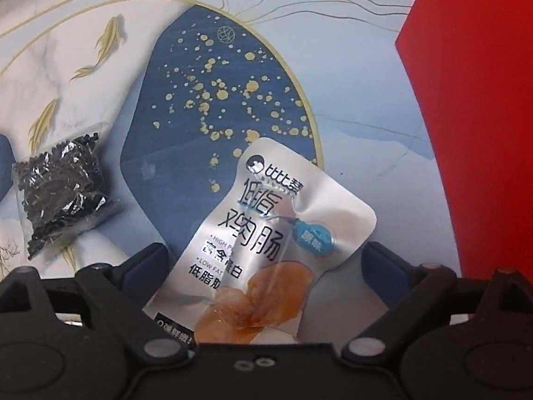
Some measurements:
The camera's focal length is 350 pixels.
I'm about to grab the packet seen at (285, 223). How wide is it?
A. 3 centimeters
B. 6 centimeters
B. 6 centimeters
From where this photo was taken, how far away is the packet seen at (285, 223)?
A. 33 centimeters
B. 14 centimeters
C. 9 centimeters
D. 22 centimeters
B. 14 centimeters
